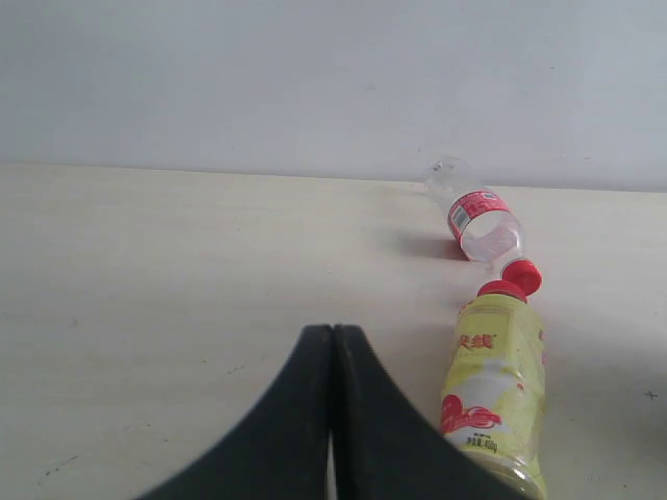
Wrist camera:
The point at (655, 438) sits 36.3 centimetres from the camera.
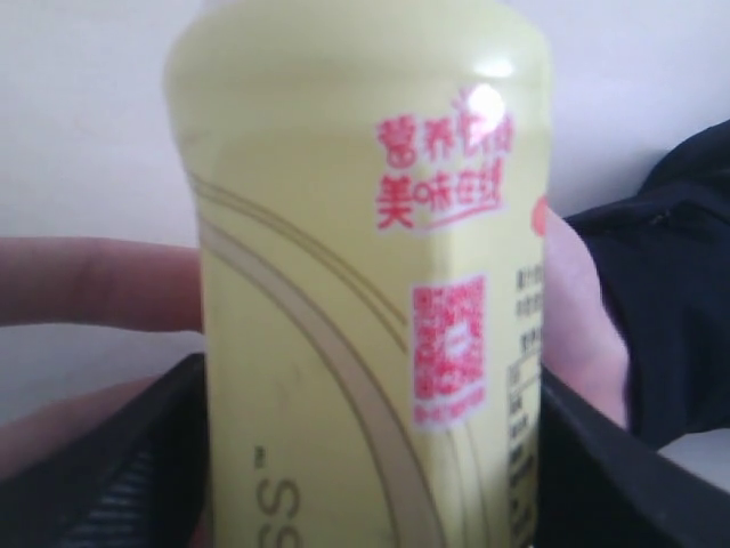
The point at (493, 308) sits 7.9 centimetres from the camera.
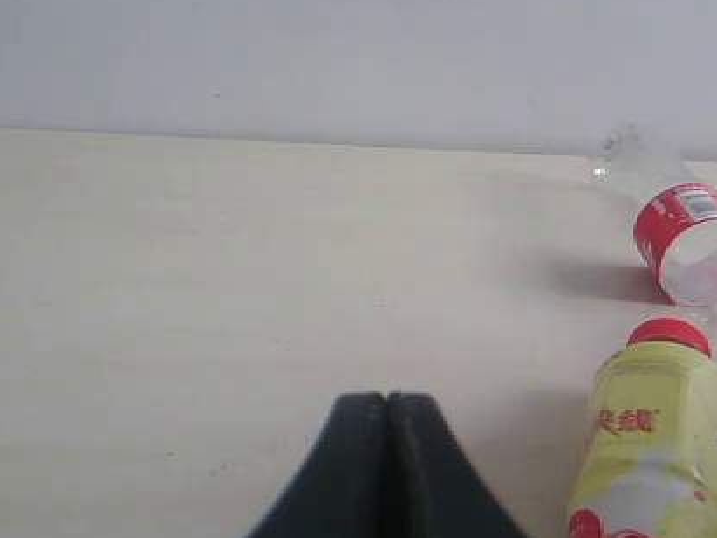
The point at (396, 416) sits 10.8 centimetres from the camera.
